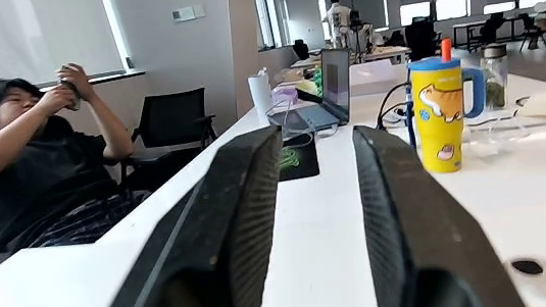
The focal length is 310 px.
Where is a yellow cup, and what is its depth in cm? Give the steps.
Pixel: (441, 107)
Edges: (445, 62), (456, 170)
Size in the image = sqrt((456 - 445)**2 + (170 - 62)**2) = 109 px
Actual size ~ 19.8 cm
Distance from the camera = focal length * actual size / size in the image = 310 * 19.8 / 109 = 56.3 cm
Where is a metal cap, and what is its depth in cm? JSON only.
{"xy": [533, 271], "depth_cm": 32.5}
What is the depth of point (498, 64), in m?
0.851
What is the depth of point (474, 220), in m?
0.059
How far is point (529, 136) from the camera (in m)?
0.656
